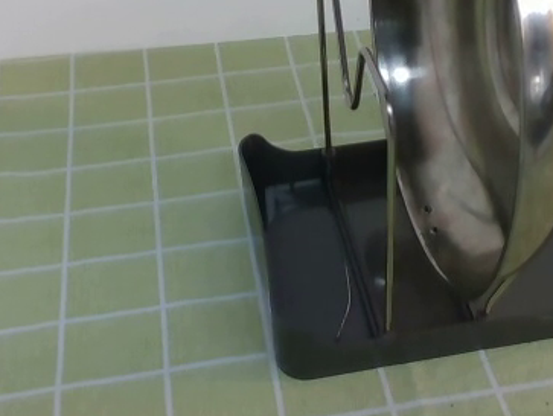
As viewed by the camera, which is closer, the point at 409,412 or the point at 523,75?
the point at 523,75

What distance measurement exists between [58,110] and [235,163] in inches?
5.11

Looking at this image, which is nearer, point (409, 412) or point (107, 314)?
point (409, 412)

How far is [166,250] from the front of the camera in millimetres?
495

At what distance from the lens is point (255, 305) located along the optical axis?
1.517 ft

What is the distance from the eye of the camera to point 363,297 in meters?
0.46

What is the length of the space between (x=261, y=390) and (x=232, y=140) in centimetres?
19.3

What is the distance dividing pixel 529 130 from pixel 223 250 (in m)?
0.22

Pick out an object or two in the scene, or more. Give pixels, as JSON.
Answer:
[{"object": "wire prongs", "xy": [326, 116]}]

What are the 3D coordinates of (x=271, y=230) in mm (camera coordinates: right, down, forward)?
(-3, 13, 505)

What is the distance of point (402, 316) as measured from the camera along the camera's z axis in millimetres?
452

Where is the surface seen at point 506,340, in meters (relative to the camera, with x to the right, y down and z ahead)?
(0.108, 0.063, 0.430)

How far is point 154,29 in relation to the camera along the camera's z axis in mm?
643

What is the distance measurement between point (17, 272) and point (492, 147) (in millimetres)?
251

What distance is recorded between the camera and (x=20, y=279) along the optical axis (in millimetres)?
484

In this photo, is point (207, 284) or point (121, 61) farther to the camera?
point (121, 61)

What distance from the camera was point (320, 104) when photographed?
594mm

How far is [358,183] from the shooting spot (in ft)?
1.74
